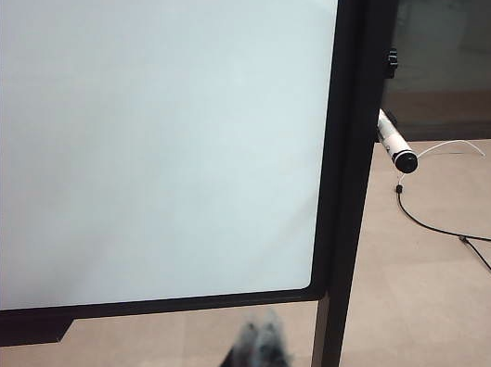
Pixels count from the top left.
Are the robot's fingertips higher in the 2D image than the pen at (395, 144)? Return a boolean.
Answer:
False.
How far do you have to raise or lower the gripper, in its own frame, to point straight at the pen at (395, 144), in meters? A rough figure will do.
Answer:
Shift 0.06 meters down.
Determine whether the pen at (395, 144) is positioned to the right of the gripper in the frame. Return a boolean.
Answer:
True
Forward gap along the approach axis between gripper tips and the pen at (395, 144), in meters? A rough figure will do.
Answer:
Around 0.20 meters to go.
